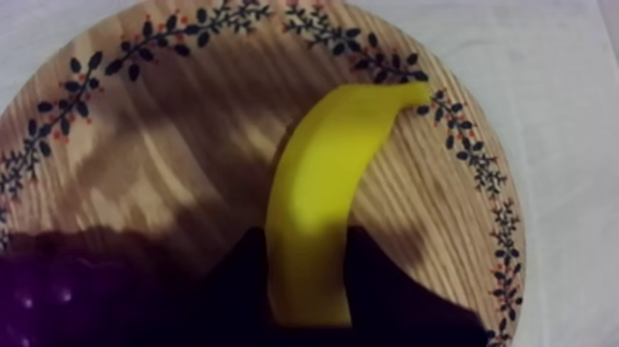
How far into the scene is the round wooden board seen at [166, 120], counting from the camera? 14 cm
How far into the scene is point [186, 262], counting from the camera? 14 cm
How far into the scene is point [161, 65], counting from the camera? 14 cm
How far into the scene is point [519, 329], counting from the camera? 20 cm
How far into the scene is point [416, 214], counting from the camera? 17 cm
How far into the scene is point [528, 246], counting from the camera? 20 cm
